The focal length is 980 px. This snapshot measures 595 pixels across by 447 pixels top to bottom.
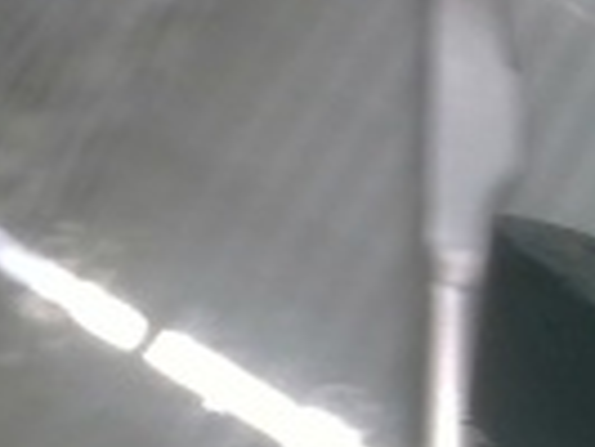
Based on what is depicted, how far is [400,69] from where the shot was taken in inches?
9.91

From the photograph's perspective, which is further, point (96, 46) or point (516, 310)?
point (96, 46)

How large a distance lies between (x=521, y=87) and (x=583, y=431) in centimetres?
17.6

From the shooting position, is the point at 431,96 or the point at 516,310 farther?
the point at 431,96

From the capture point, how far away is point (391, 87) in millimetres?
249

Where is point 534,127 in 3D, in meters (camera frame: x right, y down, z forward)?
(0.055, -0.023, 0.251)

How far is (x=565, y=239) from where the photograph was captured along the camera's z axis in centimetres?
9.9

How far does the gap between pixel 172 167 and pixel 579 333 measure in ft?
0.505

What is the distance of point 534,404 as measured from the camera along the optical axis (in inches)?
3.76

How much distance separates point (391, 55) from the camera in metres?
0.253

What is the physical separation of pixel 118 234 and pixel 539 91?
0.360ft

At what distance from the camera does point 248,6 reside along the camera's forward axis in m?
0.251

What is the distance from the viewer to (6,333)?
0.687 feet

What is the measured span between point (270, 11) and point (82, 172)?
0.216ft

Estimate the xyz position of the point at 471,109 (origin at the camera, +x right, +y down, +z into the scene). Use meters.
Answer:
(0.041, -0.028, 0.250)

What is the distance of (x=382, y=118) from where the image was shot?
0.246 metres

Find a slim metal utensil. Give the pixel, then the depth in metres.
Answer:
[458, 122], 0.248 metres
